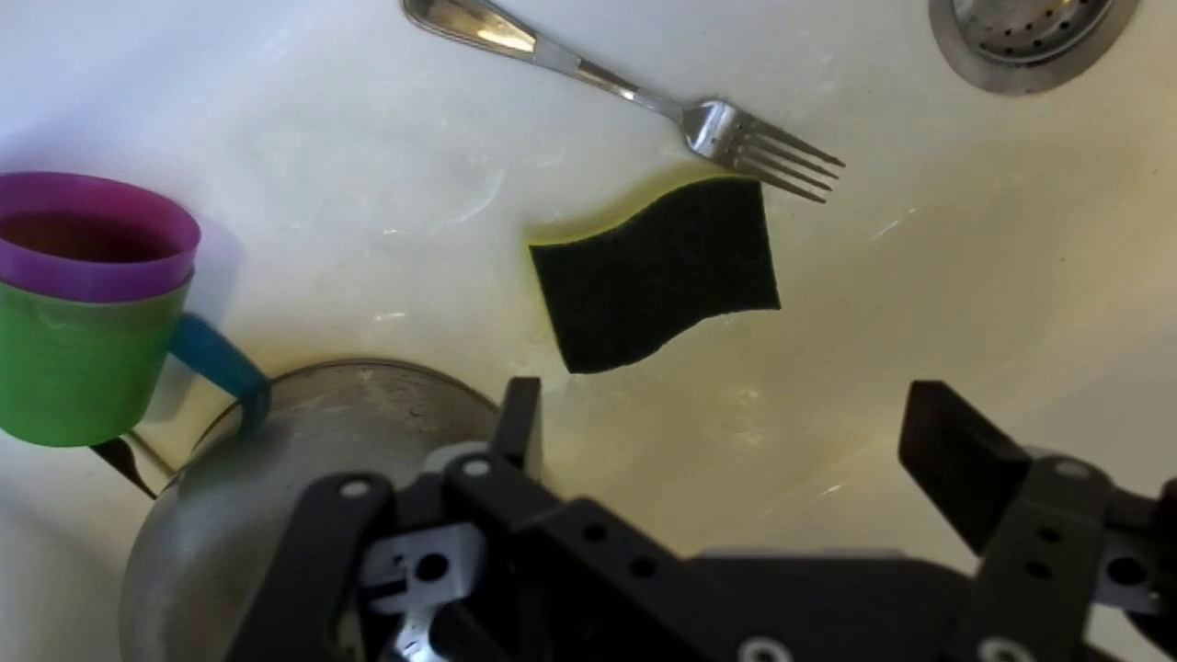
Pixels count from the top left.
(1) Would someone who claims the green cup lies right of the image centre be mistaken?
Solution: yes
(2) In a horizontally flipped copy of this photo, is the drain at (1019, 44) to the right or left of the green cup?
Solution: left
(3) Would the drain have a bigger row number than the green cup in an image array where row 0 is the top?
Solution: no
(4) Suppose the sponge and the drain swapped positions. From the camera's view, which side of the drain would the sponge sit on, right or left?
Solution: right
